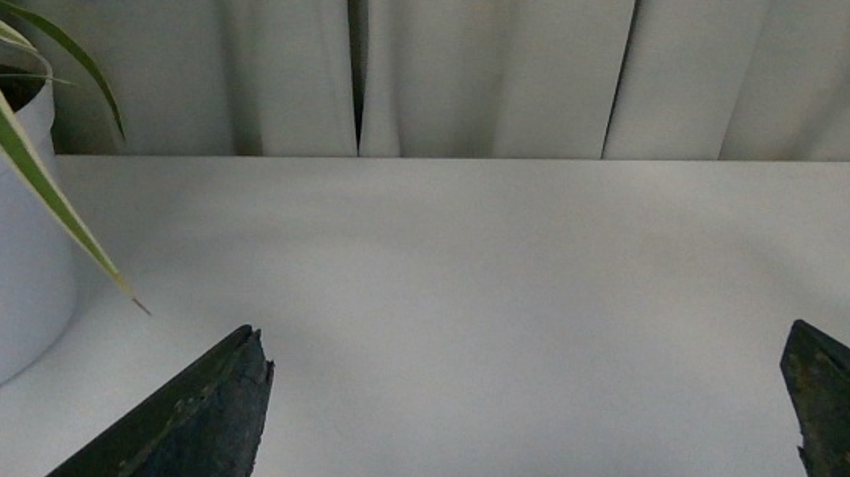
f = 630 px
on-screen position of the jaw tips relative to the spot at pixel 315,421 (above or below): Above.
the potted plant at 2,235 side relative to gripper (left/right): Left.
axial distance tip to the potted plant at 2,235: 16.5 centimeters.
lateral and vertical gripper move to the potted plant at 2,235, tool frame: Left: 21.7 centimeters; down: 7.8 centimeters.
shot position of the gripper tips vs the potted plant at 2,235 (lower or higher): Lower.
